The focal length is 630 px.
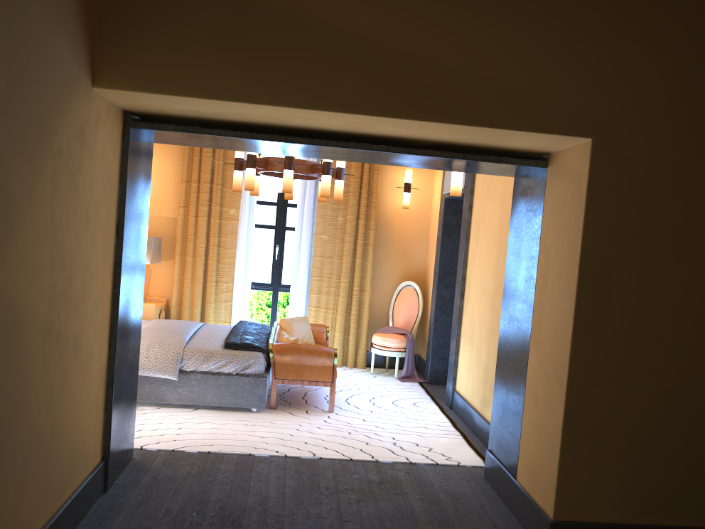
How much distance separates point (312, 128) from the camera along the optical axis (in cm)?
362

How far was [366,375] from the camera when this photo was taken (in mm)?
7437

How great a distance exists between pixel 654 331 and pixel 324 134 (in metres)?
2.15

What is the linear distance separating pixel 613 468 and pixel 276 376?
10.2 ft

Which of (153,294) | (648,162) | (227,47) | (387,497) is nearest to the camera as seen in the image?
(227,47)

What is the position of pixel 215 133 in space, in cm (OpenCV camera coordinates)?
(-78, -75, 361)

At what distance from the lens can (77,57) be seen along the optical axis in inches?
110

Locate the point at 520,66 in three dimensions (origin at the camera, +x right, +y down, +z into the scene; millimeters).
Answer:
(845, -995, 3190)

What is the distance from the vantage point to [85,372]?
3220mm

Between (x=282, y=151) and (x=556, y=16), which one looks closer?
(x=556, y=16)

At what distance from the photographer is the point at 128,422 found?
404cm

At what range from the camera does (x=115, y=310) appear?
3603mm

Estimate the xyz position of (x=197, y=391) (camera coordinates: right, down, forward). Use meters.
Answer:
(-1.34, 1.10, 5.43)

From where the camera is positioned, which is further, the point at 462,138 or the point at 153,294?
the point at 153,294

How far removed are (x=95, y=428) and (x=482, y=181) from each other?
13.0 feet

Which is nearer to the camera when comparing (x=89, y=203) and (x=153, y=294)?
(x=89, y=203)

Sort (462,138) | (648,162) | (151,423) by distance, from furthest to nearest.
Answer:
(151,423) → (462,138) → (648,162)

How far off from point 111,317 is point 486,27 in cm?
257

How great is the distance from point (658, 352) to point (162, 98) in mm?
2865

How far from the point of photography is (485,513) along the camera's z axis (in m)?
3.81

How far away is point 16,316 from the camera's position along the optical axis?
236 cm

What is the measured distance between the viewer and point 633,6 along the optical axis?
3228 mm

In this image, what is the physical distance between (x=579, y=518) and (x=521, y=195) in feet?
6.58
